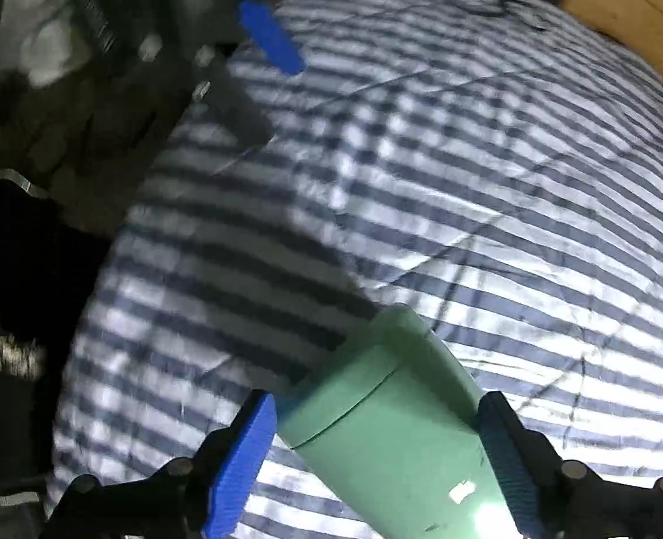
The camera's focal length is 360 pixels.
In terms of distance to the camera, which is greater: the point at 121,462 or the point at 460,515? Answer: point at 121,462
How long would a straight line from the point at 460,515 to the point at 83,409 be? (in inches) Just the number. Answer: 8.0
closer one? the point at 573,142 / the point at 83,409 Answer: point at 83,409
